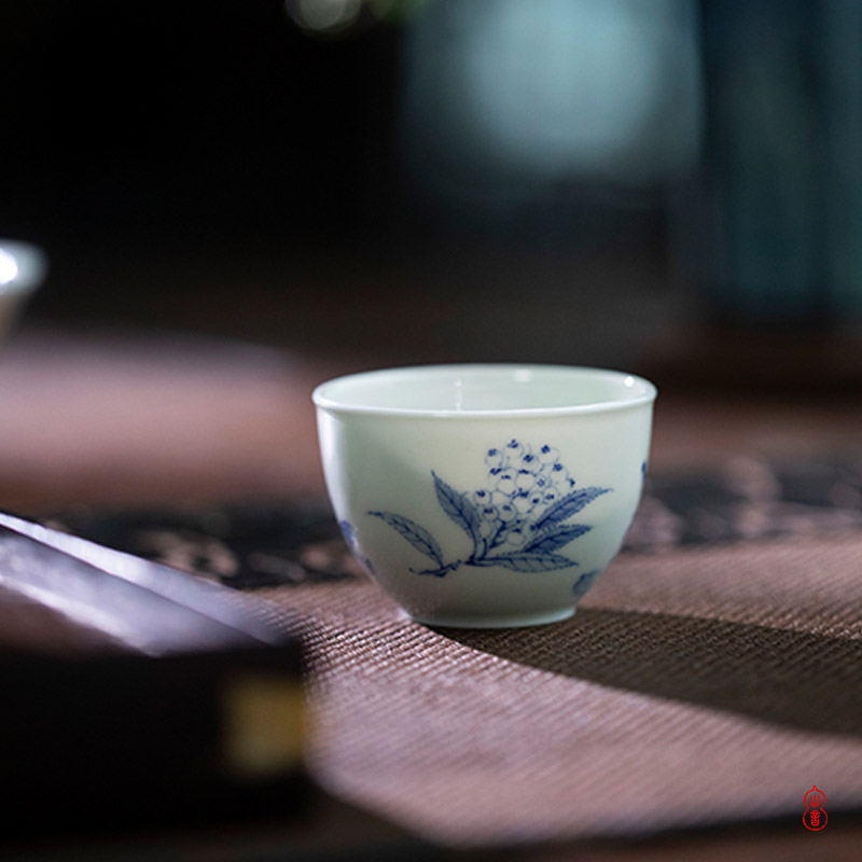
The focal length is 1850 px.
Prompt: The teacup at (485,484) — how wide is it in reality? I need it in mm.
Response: 61

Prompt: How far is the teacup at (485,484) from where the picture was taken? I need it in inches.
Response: 13.9

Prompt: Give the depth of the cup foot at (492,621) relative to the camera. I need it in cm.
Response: 36.6

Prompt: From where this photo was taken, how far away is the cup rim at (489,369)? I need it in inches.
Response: 15.9

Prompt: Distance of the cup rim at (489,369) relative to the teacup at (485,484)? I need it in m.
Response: 0.057

